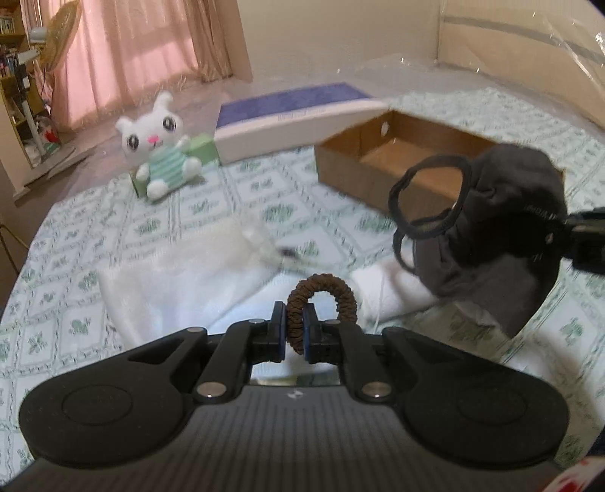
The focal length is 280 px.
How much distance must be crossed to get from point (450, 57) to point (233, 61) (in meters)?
1.367

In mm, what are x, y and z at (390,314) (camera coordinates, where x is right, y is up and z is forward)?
(86, -67, 237)

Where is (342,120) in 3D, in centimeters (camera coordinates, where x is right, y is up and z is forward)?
(9.2, 23.1, 51.1)

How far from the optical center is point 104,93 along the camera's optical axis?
1.458 m

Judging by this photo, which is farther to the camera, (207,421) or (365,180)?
(365,180)

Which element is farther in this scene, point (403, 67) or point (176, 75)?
point (176, 75)

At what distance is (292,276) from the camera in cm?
24.1

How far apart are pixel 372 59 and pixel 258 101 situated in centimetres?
104.5

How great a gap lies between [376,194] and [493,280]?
22.0 centimetres

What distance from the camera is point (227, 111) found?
0.622 metres

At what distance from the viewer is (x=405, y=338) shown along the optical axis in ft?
0.282

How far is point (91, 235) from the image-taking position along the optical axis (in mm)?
417

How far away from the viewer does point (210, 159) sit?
553 millimetres

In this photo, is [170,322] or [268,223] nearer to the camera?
[170,322]

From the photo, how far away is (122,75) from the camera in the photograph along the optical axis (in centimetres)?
143.1

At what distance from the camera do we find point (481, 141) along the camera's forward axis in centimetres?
36.4

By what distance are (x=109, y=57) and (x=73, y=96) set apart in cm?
38.3
